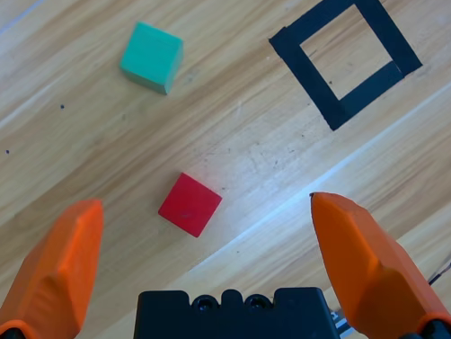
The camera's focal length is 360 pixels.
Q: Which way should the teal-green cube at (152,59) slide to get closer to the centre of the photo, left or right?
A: Right
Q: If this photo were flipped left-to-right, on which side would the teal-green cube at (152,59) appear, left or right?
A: Right
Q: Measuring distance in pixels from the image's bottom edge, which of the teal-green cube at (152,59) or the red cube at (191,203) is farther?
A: The teal-green cube
